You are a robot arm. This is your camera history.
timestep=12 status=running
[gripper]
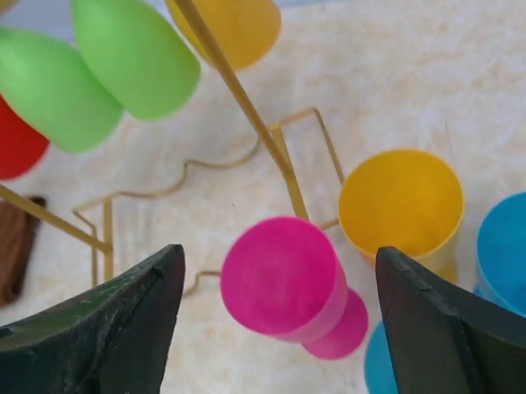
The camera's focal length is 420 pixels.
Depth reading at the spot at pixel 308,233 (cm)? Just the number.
29.8
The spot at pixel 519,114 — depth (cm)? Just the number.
44.2
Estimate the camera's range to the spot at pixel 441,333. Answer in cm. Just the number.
8.6
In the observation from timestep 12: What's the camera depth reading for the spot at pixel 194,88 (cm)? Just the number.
38.2
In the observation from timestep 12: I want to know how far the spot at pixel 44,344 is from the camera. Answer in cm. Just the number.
6.9
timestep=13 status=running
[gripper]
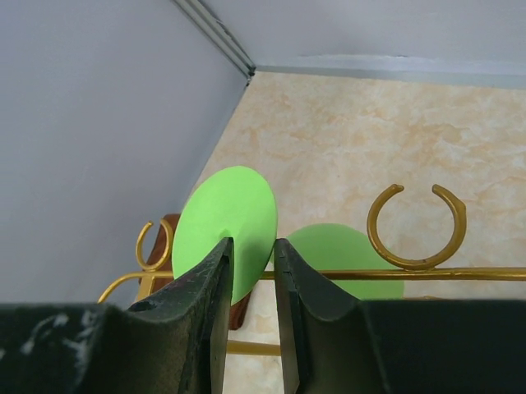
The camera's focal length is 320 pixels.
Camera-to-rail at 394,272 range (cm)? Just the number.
12.3
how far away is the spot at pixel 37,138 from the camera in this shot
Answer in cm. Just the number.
55.6
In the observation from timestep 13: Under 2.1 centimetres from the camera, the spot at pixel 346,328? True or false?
false
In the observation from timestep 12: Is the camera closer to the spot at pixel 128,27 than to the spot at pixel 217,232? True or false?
true
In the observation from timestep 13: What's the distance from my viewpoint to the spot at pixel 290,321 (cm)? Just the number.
8.1
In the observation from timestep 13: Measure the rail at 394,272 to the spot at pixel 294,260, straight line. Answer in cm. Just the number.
4.3
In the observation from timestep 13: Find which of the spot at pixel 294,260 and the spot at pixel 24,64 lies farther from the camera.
spot at pixel 24,64
